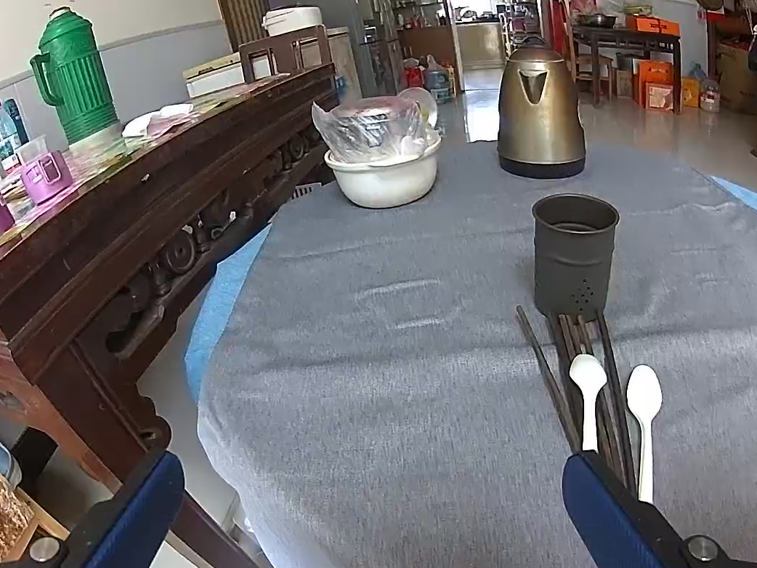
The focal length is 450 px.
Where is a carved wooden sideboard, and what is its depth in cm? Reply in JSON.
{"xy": [96, 234], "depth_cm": 40.5}
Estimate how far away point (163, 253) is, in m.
0.522
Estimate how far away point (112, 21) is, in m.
1.306
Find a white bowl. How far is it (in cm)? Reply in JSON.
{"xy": [384, 176], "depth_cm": 63.9}
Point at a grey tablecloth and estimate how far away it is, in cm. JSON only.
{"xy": [372, 409], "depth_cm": 36.6}
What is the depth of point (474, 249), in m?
0.530
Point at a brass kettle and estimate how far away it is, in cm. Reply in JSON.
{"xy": [540, 118], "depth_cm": 62.5}
